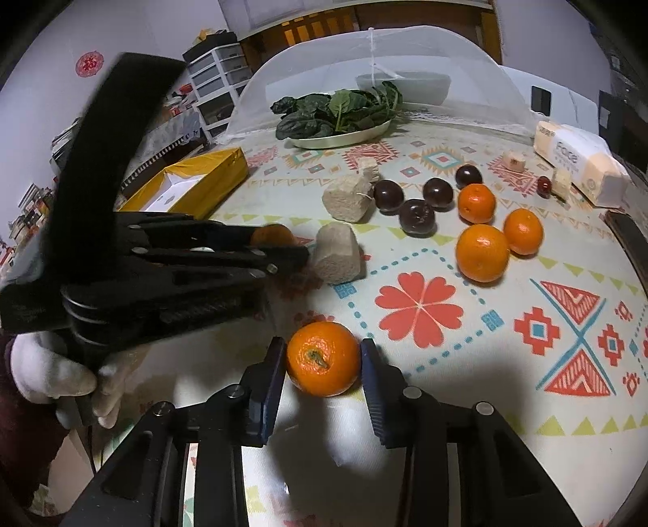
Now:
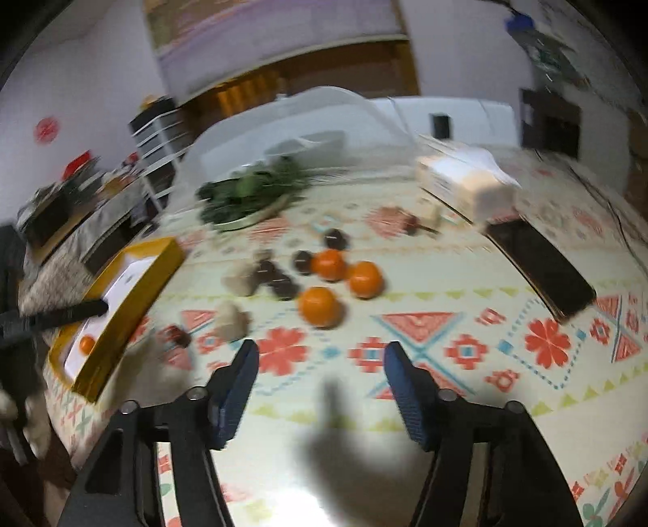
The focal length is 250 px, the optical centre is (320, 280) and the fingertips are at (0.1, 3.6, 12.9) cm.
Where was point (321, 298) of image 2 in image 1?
[491, 241]
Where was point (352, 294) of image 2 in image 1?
[508, 246]
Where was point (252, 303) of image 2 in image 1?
[365, 234]
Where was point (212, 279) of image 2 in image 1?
[294, 198]
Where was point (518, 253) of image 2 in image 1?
[639, 251]
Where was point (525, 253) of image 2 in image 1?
[643, 253]
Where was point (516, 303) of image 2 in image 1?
[637, 303]
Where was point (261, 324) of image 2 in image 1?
[385, 265]
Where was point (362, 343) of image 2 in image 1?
[527, 313]
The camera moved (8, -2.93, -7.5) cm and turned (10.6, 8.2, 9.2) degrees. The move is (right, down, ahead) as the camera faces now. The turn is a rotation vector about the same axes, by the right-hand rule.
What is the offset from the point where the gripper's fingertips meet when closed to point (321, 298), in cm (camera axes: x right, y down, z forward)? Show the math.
In image 1: (491, 241)
Lens distortion: too large to triangulate
Depth by eye ≈ 20.7 cm
Right of the camera = (x − centre x) × depth ÷ focal length = (321 − 320) × 20.7 ÷ 250 = 0.1 cm
Down from the camera = (y − centre y) × depth ÷ focal length = (298 − 280) × 20.7 ÷ 250 = 1.5 cm
From the fingertips = (right, down, depth) − fingertips = (0.1, 1.5, 20.7) − (0.1, 3.6, 12.9) = (0.0, -2.1, 7.8) cm
Between the fingers? no
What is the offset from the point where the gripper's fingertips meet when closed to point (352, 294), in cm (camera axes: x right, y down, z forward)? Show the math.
In image 1: (508, 246)
Lens distortion: too large to triangulate
Depth by eye ≈ 24.6 cm
Right of the camera = (x − centre x) × depth ÷ focal length = (352 − 320) × 24.6 ÷ 250 = 3.1 cm
Down from the camera = (y − centre y) × depth ÷ focal length = (294 − 280) × 24.6 ÷ 250 = 1.4 cm
From the fingertips = (right, down, depth) − fingertips = (3.1, 1.4, 24.6) − (0.1, 3.6, 12.9) = (3.0, -2.2, 11.7) cm
Between the fingers? no
